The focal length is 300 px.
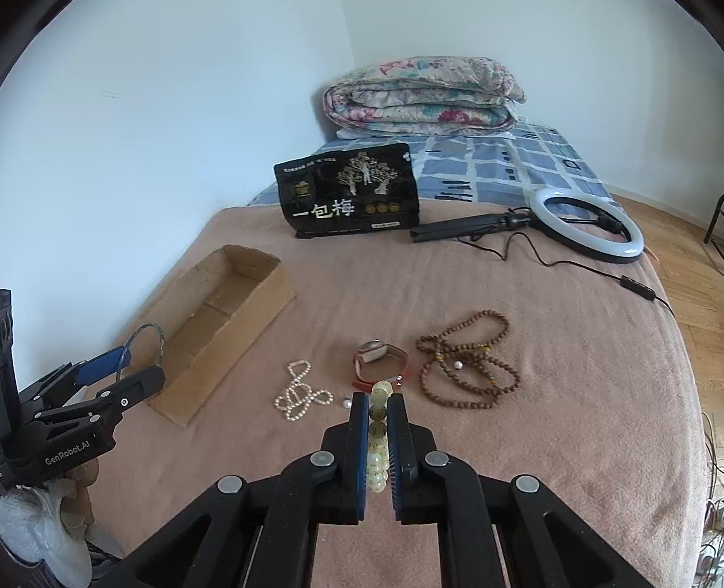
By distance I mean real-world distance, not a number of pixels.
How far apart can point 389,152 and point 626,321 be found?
0.43 meters

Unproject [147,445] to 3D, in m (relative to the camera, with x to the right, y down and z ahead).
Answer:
(-0.295, 0.194, 0.284)

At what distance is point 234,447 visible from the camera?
10.71 inches

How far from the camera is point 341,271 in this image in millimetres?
451

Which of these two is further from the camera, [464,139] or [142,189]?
[464,139]

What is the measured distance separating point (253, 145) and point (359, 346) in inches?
29.71

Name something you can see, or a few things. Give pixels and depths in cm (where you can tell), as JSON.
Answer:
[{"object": "red-strap watch", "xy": [377, 367], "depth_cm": 31.7}, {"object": "pale green bead bracelet", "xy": [377, 463]}, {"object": "brown bead mala", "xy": [466, 364], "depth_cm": 29.7}, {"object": "pearl necklace", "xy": [300, 393]}, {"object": "loose pearl", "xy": [346, 401]}]

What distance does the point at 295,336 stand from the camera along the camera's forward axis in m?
0.37

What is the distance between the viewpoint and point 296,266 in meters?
0.48

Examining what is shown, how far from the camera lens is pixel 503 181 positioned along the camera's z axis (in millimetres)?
634

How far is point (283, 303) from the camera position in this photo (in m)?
0.41

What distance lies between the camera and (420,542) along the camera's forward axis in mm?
179

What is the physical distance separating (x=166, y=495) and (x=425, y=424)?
31.8cm

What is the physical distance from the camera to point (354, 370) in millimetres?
319

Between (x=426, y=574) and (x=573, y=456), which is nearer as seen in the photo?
(x=426, y=574)

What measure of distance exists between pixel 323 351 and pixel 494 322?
209 millimetres

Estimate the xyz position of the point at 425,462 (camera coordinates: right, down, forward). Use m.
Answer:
(0.016, 0.043, 0.066)

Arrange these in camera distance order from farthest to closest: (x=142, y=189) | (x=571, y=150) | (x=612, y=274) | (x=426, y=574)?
(x=571, y=150), (x=142, y=189), (x=612, y=274), (x=426, y=574)
